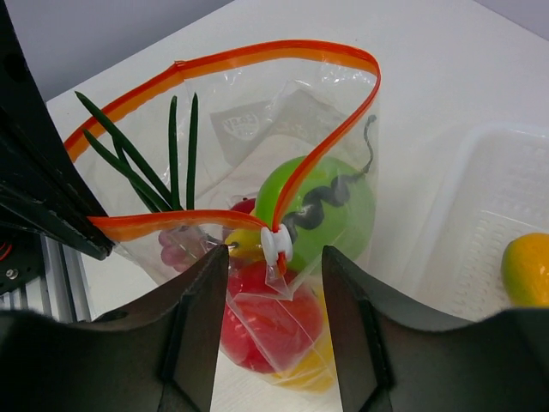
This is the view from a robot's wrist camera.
Less than 70cm between the lens and point column 479, row 66? Answer: Yes
Is it more than 30cm from the camera to point column 9, row 285? Answer: Yes
Which has the larger depth value, point column 534, row 29 or point column 47, row 171? Answer: Point column 534, row 29
Pick the nearer of point column 424, row 35 and point column 474, row 326. Answer: Point column 474, row 326
In this picture, how far from the camera is point column 352, row 384, in centimeters? Roughly is fine. Answer: 9cm
How long would a straight line from point column 9, row 285 to point column 352, row 384 be, in centimeters? Roughly is fine. Answer: 52cm
